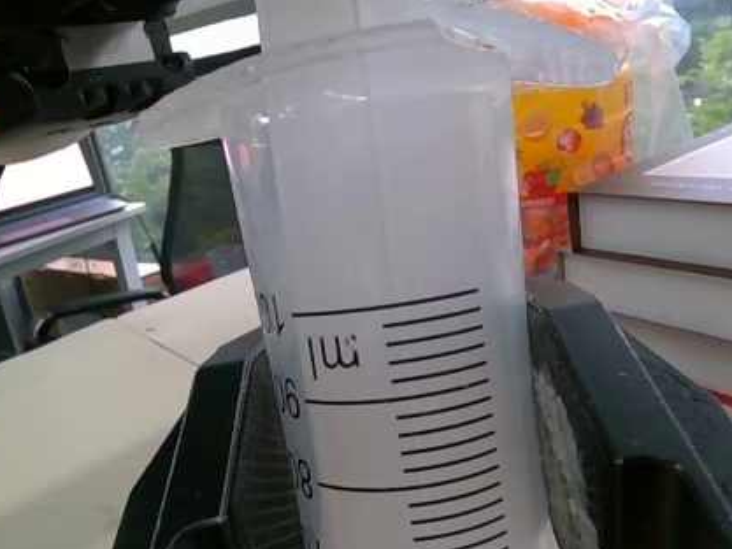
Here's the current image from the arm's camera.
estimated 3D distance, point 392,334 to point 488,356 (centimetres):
1.2
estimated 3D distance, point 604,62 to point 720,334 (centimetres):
30.3
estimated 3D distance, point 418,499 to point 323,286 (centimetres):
2.7
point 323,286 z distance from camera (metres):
0.076
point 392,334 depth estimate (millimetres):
75
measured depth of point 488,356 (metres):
0.078
